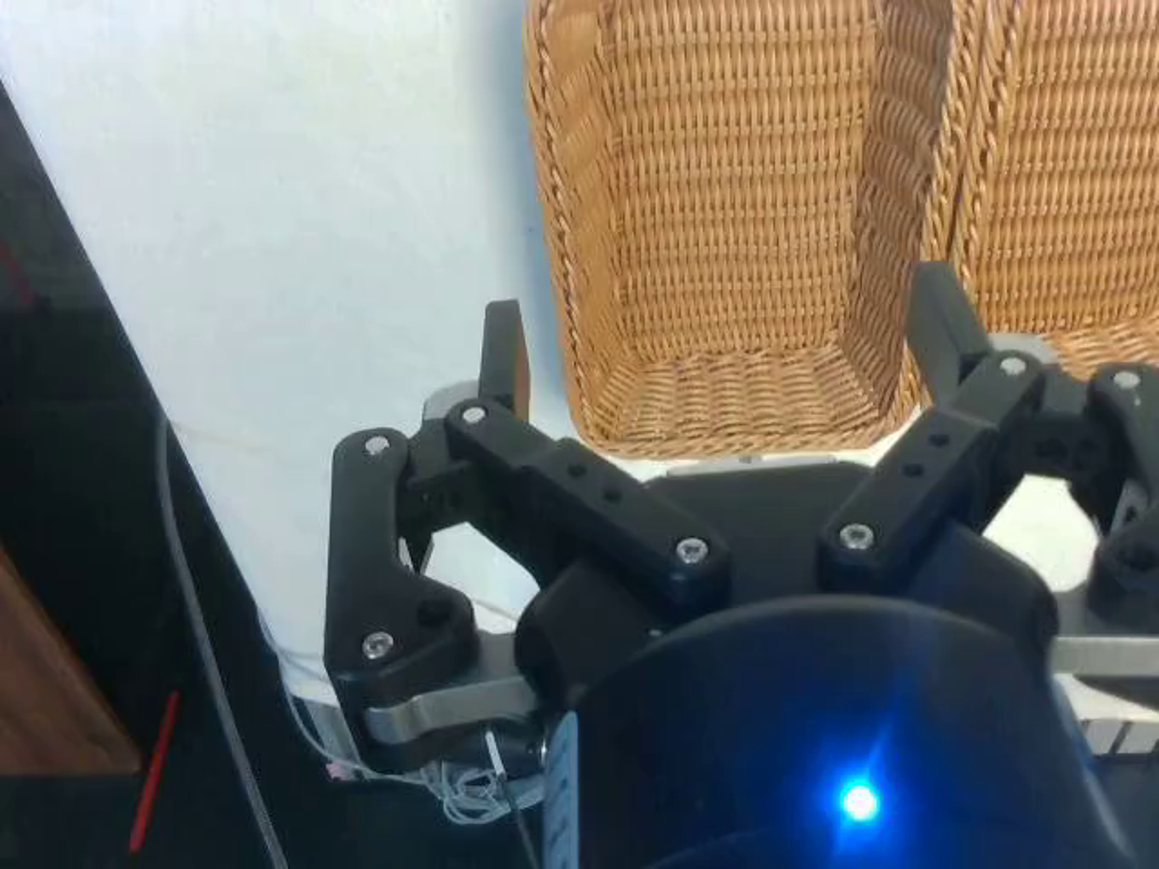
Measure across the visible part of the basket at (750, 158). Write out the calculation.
Physical size ≈ 19.7 cm
Edge pixels: (545, 229), (948, 229)
Size in the image = 948 - 545 = 403 px
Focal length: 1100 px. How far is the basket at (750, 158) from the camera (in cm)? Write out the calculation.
Distance from the camera = focal length × physical size / size in the image = 1100 × 19.7 / 403 = 53.8 cm
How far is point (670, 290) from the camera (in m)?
0.638
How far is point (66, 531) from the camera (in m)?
1.304
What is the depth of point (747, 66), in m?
0.540
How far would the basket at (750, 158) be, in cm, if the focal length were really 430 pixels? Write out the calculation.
Distance from the camera = focal length × physical size / size in the image = 430 × 19.7 / 403 = 21.0 cm
